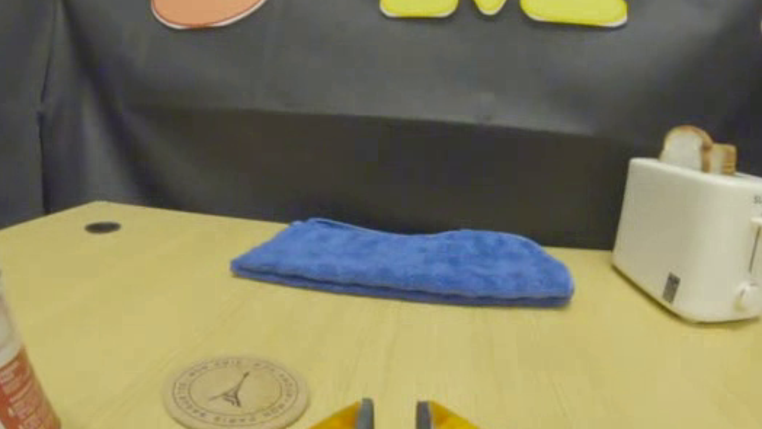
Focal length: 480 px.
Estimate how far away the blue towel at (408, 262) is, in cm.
53.9
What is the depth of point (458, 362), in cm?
34.9
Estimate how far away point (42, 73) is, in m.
0.665
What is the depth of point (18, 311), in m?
0.343
